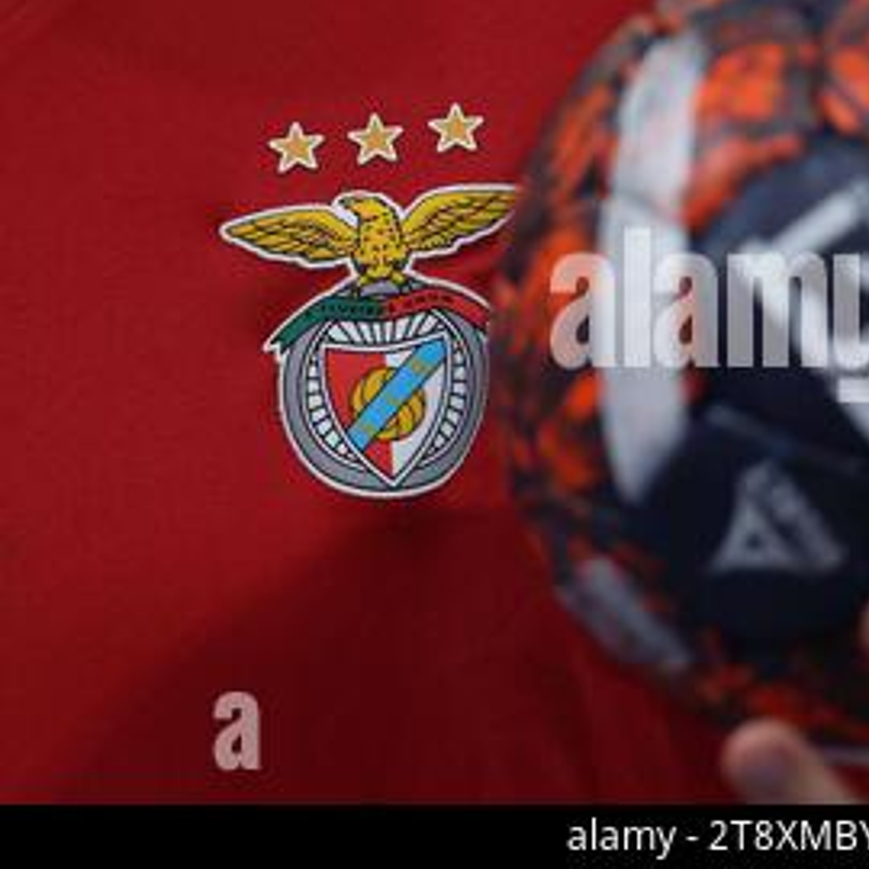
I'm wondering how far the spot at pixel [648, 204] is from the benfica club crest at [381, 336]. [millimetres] 203
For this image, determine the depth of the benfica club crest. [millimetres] 877
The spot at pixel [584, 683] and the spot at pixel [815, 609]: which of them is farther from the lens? spot at pixel [584, 683]
